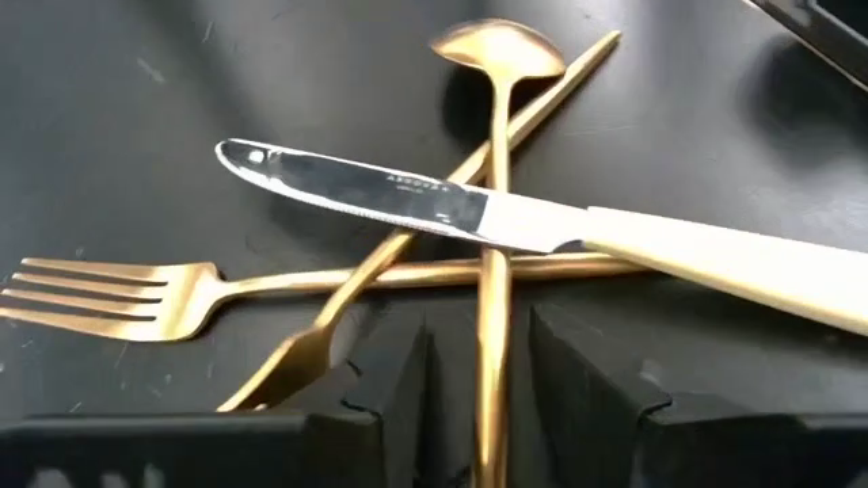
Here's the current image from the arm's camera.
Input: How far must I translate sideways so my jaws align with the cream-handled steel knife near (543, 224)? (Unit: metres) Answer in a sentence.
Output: To be in line with the cream-handled steel knife near (543, 224), the fingertips should slide 0.013 m right.
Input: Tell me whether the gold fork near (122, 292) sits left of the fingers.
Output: yep
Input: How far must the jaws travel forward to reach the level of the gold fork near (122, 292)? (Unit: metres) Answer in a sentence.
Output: Counting only the direction the gripper points, the gold fork near (122, 292) is ahead of the jaw tips by 0.008 m.
